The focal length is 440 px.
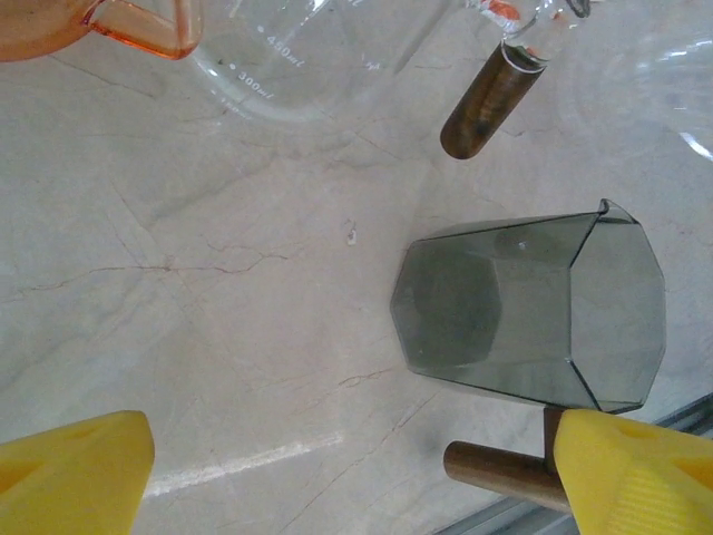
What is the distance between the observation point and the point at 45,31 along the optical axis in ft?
0.490

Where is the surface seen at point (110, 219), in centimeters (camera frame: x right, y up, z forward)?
(-8.8, 1.8, 16.0)

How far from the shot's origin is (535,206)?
305mm

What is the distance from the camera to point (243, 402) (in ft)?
0.605

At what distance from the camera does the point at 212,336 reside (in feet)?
0.585

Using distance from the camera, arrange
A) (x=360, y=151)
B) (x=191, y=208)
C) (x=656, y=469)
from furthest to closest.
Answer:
1. (x=360, y=151)
2. (x=191, y=208)
3. (x=656, y=469)

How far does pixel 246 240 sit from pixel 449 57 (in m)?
0.173

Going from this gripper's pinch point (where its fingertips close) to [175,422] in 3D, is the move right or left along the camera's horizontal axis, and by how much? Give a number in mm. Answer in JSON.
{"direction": "left", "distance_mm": 69}

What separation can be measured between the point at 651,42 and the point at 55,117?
0.509 m

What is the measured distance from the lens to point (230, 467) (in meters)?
0.180

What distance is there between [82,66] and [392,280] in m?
0.162

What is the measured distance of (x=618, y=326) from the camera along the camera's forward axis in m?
0.166

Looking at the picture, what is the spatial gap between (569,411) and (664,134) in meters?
0.464

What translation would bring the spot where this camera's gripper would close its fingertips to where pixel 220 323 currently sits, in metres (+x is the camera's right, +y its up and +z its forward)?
(-0.054, 0.013, 0.088)

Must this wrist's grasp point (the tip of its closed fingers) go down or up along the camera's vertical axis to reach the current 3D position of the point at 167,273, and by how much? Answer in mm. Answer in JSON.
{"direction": "up", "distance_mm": 33}

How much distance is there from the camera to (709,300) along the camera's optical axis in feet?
1.554

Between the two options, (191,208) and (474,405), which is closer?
(191,208)

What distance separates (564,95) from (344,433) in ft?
0.971

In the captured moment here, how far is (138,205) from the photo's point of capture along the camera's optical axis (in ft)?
0.542

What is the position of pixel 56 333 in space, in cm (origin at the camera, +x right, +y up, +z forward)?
(-10.1, -2.2, 14.9)

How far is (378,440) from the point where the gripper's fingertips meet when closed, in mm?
140

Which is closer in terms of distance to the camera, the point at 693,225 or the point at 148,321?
the point at 148,321

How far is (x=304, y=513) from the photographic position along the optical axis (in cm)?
19.8

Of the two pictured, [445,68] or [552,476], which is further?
[445,68]

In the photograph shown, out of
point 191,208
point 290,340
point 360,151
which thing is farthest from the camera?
point 360,151

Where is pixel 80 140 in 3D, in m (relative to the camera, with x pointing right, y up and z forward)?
(-0.097, 0.046, 0.156)

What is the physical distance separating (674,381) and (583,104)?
0.280 meters
